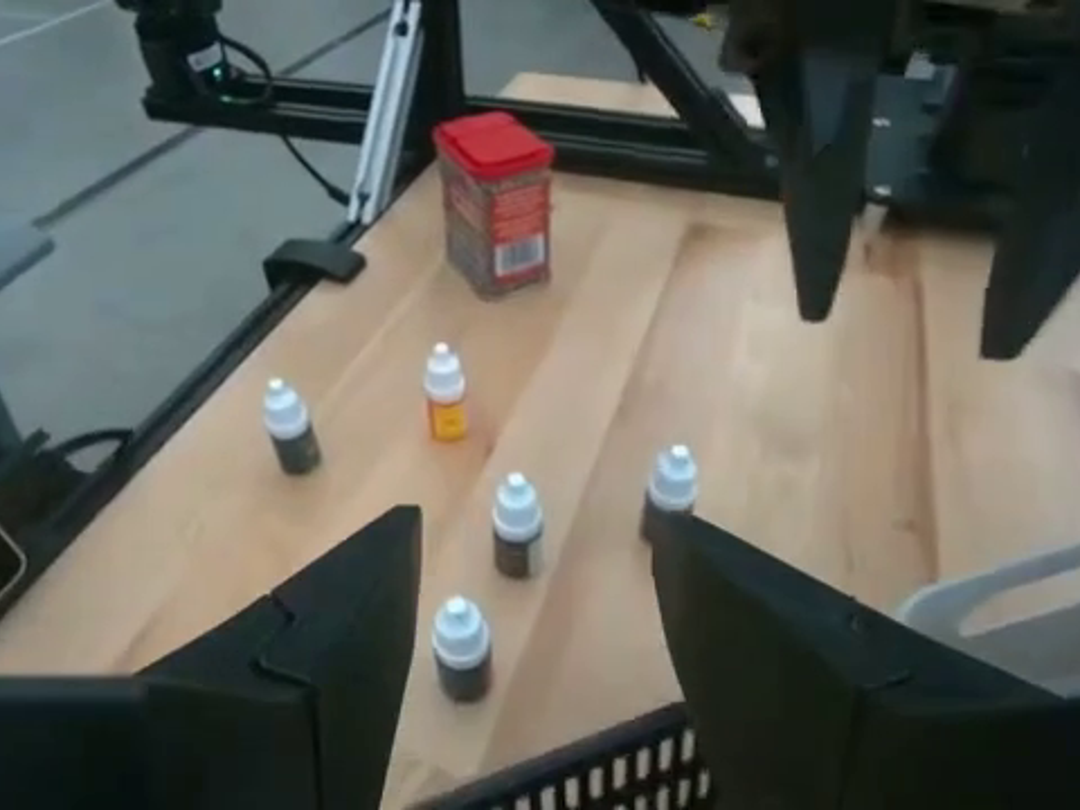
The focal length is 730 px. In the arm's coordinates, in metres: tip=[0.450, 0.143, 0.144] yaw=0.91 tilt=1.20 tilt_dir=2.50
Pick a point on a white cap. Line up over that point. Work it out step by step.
White cap: at (462, 631)
Spot straight below the gripper: (547, 796)
Offset right in the image ≈ -0.023 m
Offset up in the image ≈ 0.052 m
Image right, in the arm's axes = (cos(yaw), sin(yaw)) = (cos(0.91), sin(0.91)) = (0.614, 0.790)
Image up, in the arm's axes = (-sin(yaw), cos(yaw)) = (-0.790, 0.614)
Move = offset right * image right + offset up * image up = -0.023 * (0.614, 0.790) + 0.052 * (-0.790, 0.614) = (-0.055, 0.014) m
Target = tip + move = (0.450, 0.143) + (-0.055, 0.014) = (0.395, 0.157) m
Distance to move = sqrt((-0.055)^2 + 0.014^2) = 0.057 m
Lined up already (within 0.02 m)? 0.057 >= 0.02, so no
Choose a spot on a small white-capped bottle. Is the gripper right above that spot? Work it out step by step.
Small white-capped bottle: at (289, 415)
Spot straight below the gripper: (547, 796)
Offset right in the image ≈ -0.099 m
Offset up in the image ≈ 0.157 m
Image right, in the arm's axes = (cos(yaw), sin(yaw)) = (cos(0.91), sin(0.91)) = (0.614, 0.790)
Image up, in the arm's axes = (-sin(yaw), cos(yaw)) = (-0.790, 0.614)
Move = offset right * image right + offset up * image up = -0.099 * (0.614, 0.790) + 0.157 * (-0.790, 0.614) = (-0.185, 0.018) m
Target = tip + move = (0.450, 0.143) + (-0.185, 0.018) = (0.265, 0.161) m
Distance to move = sqrt((-0.185)^2 + 0.018^2) = 0.186 m
Lined up (within 0.02 m)? 0.186 >= 0.02, so no
